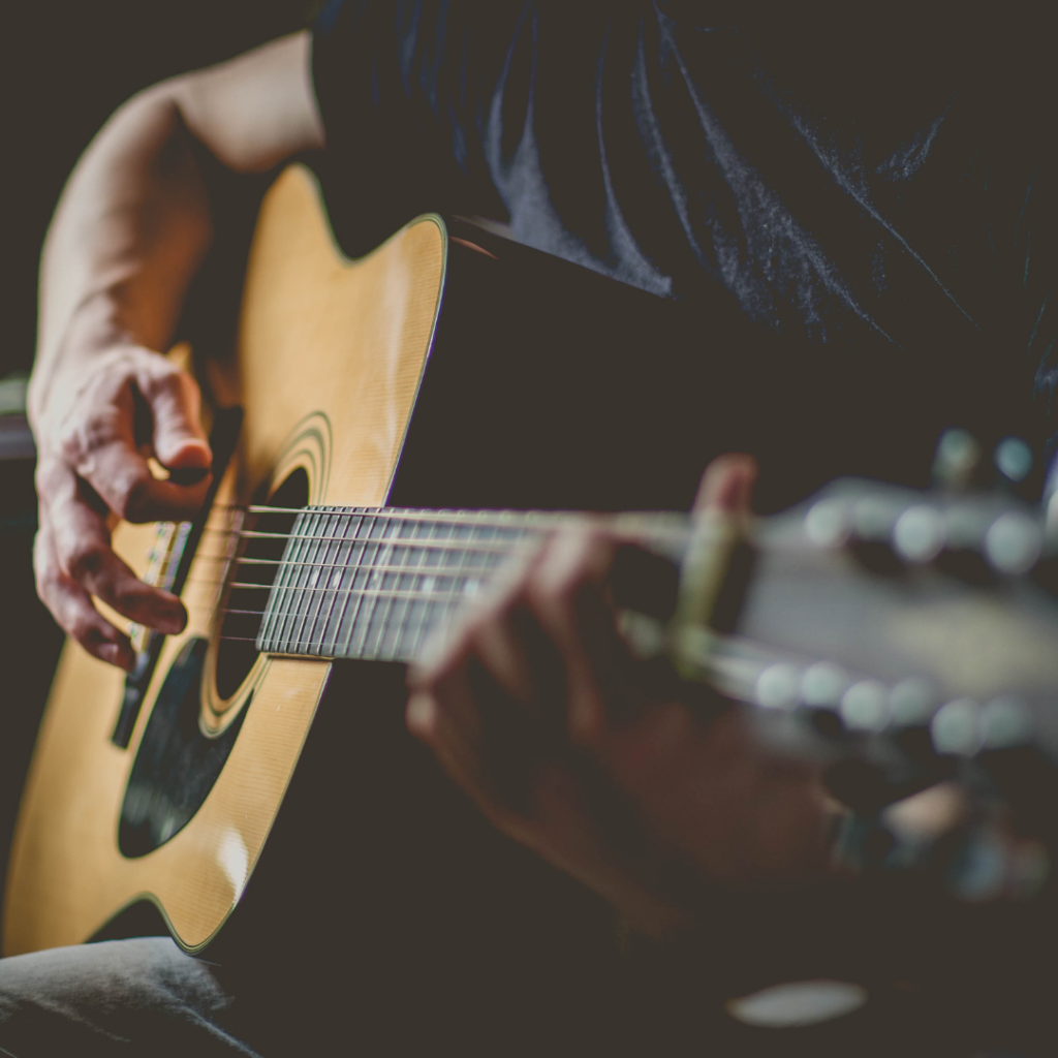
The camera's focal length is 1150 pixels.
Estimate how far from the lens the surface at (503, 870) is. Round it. 51 centimetres
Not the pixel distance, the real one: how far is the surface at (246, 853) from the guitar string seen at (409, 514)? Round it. 17 centimetres
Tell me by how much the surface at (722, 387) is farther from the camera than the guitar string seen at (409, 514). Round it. 8 centimetres
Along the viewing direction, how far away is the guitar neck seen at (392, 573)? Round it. 43 centimetres
